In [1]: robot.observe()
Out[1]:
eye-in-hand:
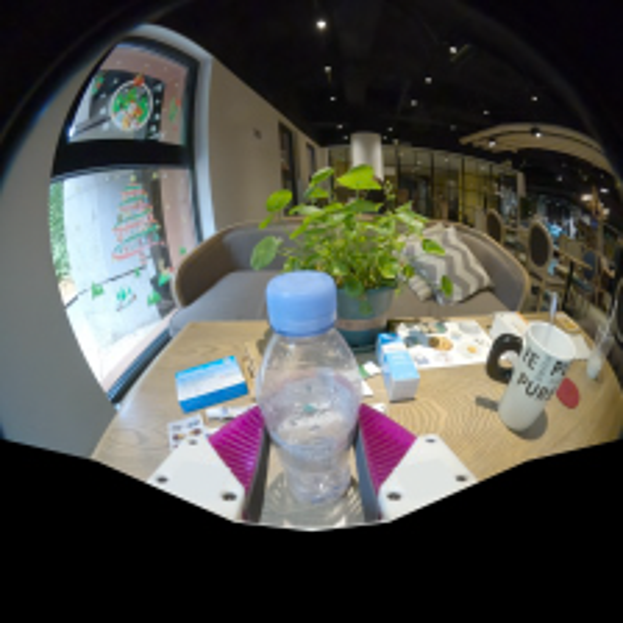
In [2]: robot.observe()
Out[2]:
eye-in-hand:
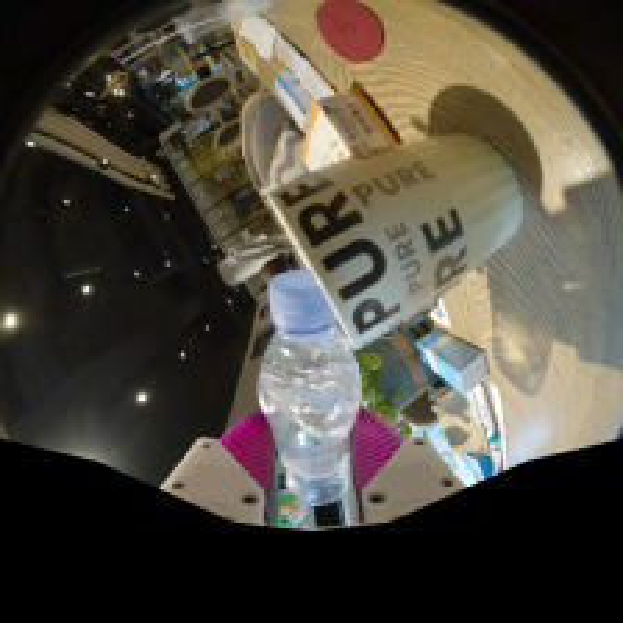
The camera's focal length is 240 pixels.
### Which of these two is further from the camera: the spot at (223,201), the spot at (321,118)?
The spot at (223,201) sits farther back.

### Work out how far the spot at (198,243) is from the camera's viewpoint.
Roughly 518.8 cm.

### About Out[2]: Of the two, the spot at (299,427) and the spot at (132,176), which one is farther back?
I think the spot at (132,176).

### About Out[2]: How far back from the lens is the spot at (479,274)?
I'd say 17.1 cm.

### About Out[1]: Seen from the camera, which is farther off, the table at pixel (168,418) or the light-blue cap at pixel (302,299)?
I'd go with the table.

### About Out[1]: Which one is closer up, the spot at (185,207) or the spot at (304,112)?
Looks like the spot at (185,207).

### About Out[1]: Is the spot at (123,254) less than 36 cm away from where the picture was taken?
no

